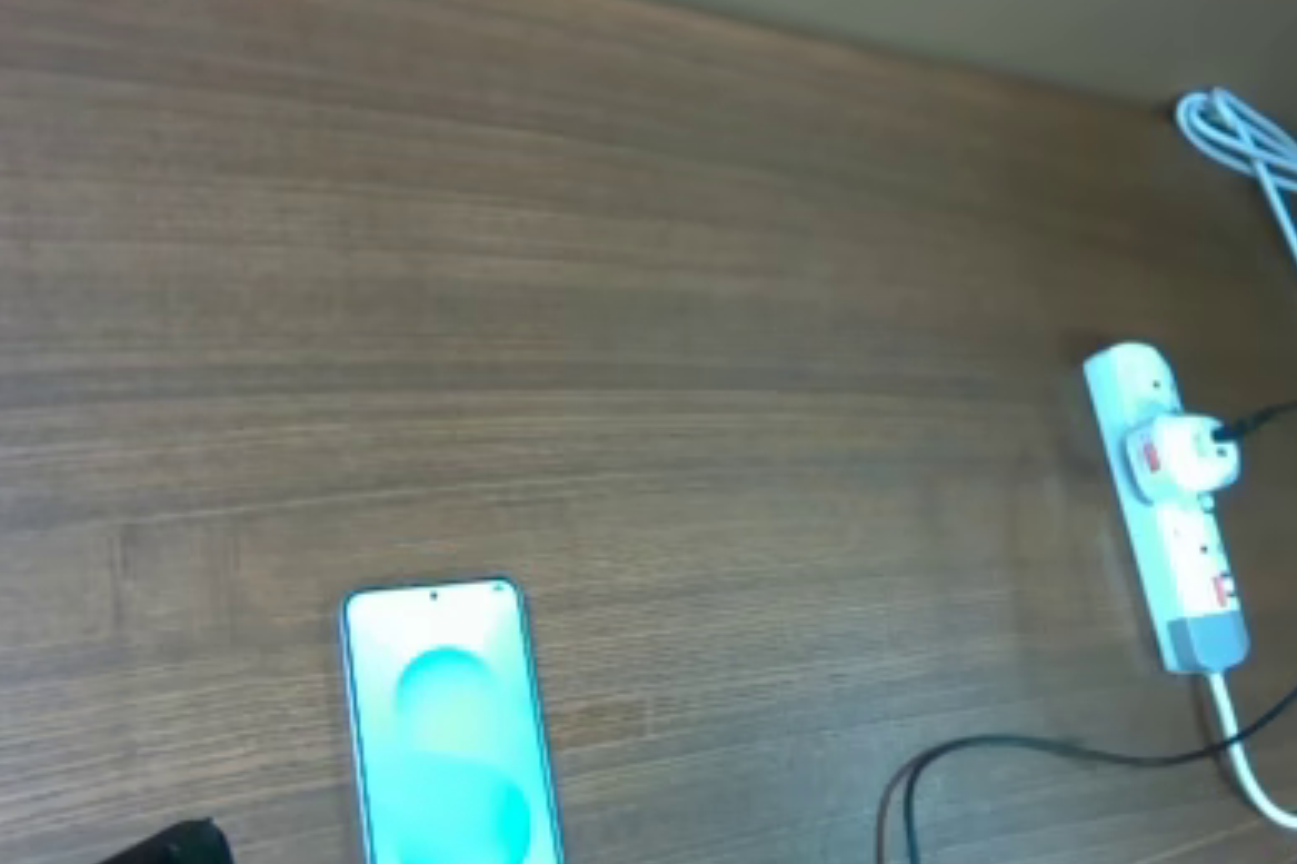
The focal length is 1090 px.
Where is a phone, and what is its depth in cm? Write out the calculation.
Position in the image: (455, 782)
Edge pixels: (362, 793), (547, 768)
Size in the image = √((547 − 362)² + (793 − 768)²) = 187 px
Actual size ≈ 6.8 cm
Depth = focal length × actual size / size in the image = 1090 × 6.8 / 187 = 39.6 cm
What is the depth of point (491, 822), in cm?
40.7
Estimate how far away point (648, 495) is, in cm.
49.5
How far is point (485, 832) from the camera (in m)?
0.404
